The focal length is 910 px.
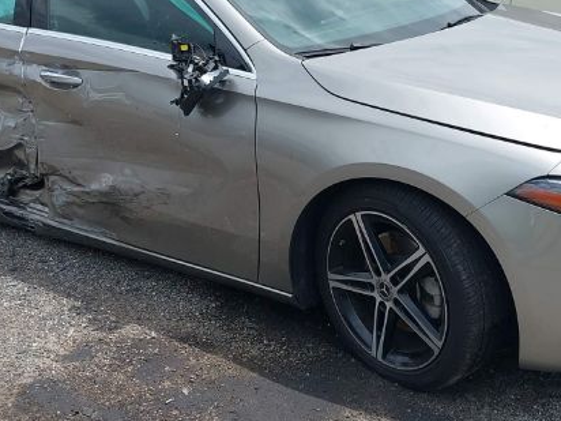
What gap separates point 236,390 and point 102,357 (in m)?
0.58

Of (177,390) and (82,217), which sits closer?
(177,390)

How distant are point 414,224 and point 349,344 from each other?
0.64 m

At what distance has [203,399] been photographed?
326 centimetres

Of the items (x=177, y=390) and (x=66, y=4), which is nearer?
(x=177, y=390)

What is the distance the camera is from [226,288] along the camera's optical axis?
4.07m

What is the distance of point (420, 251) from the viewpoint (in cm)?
302

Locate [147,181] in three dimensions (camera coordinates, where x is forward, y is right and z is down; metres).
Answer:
(3.73, -0.53, -0.12)

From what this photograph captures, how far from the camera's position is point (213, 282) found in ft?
13.1

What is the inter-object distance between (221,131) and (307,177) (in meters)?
0.43

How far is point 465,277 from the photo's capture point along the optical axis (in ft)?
9.49

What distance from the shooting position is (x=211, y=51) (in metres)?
3.47

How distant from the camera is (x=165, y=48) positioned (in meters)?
3.64

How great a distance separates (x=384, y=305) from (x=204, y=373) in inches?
28.5

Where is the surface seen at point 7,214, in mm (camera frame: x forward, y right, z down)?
(4397, -1284, 15)

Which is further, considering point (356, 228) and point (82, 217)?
point (82, 217)

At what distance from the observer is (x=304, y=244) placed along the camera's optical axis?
3.36m

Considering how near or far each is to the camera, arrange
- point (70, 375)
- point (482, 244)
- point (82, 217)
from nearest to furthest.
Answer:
point (482, 244)
point (70, 375)
point (82, 217)

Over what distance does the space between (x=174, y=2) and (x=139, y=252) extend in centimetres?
106

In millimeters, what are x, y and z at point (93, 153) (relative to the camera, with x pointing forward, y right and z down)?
(3891, -786, -243)

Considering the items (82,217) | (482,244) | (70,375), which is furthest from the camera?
(82,217)

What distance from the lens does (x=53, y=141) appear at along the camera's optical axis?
4035mm

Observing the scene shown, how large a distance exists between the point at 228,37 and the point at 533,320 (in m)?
1.54
